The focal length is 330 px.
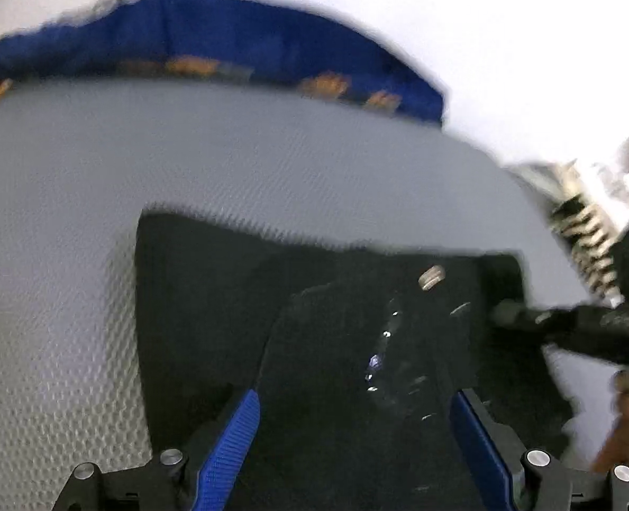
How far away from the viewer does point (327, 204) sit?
0.276 metres

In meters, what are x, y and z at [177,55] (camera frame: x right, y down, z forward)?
(-0.167, -0.242, 0.308)

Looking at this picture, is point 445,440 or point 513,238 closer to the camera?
point 445,440

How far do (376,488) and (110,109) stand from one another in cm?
39.0

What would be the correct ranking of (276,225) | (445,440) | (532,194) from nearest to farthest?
(445,440) < (276,225) < (532,194)

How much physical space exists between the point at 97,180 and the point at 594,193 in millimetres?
1206

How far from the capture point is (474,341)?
0.210 meters

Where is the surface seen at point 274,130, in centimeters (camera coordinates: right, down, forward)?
(-4.4, -13.3, 32.7)

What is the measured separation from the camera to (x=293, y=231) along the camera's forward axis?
0.792 ft

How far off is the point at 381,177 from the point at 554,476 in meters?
0.326

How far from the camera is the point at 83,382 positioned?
4.90 inches

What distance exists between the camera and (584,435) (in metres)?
0.213

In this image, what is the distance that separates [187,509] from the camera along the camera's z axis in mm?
52

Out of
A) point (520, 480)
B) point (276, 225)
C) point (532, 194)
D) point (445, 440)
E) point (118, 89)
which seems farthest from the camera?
point (532, 194)

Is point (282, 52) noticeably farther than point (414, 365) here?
Yes

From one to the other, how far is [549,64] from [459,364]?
77.8cm

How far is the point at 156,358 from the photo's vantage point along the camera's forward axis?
0.460 feet

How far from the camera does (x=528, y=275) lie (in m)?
0.355

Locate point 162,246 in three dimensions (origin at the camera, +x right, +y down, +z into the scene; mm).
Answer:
(-83, -7, 163)

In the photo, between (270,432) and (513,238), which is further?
(513,238)

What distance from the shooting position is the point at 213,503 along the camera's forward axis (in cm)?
6.1

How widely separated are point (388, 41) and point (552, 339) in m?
0.524

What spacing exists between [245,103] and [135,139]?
14.6cm
